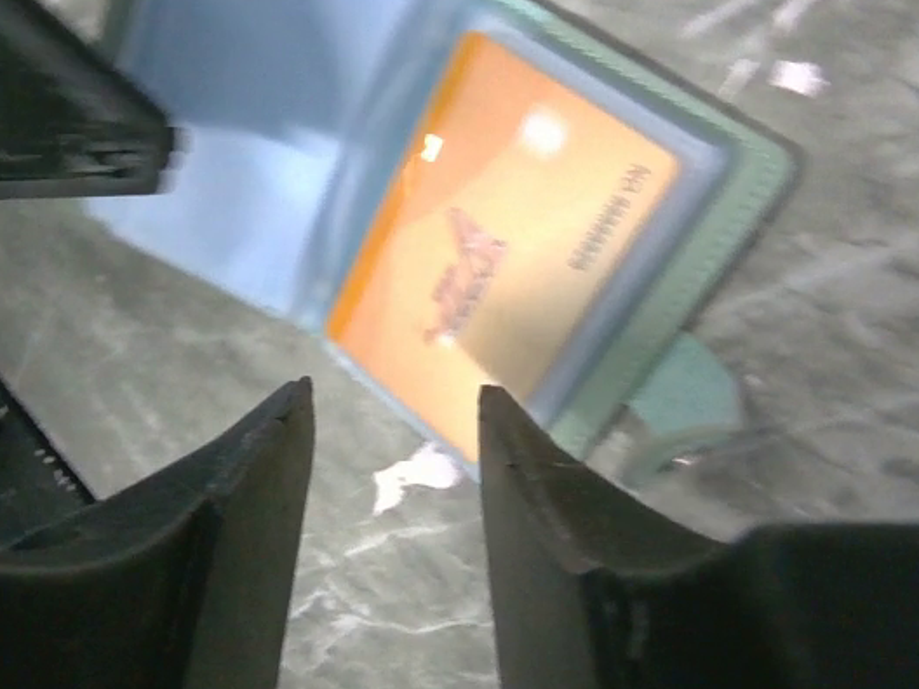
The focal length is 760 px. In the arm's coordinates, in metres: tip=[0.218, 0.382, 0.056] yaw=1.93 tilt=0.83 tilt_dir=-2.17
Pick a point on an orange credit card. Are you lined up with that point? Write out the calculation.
Orange credit card: at (533, 185)
Spot straight below the gripper: (471, 358)
Offset right in the picture ~ 0.015 m
Offset up in the picture ~ 0.040 m
Picture right, in the arm's axes = (cos(yaw), sin(yaw)) = (cos(1.93), sin(1.93)) = (-0.352, 0.936)
Picture up, in the arm's axes = (-sin(yaw), cos(yaw)) = (-0.936, -0.352)
Move = offset right * picture right + offset up * picture up = 0.015 * (-0.352, 0.936) + 0.040 * (-0.936, -0.352) = (-0.043, 0.000) m
Target = tip + move = (0.218, 0.382) + (-0.043, 0.000) = (0.175, 0.382) m
Length of the move = sqrt((-0.043)**2 + 0.000**2) = 0.043 m
Lined up (within 0.02 m)? 0.043 >= 0.02, so no
